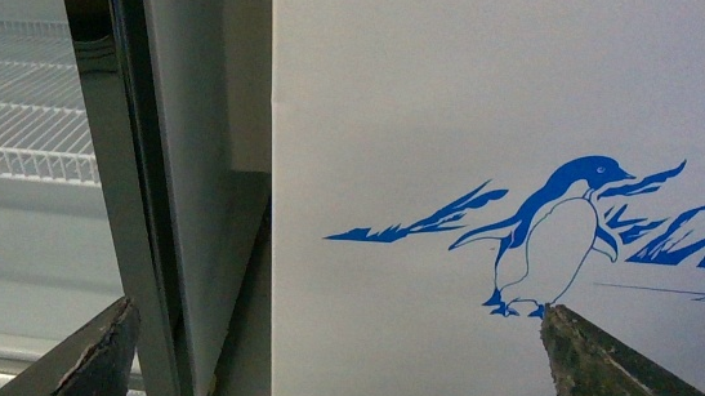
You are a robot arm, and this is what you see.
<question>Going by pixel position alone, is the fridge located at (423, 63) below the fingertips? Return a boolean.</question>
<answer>false</answer>
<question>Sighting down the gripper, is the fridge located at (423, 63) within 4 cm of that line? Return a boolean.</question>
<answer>false</answer>
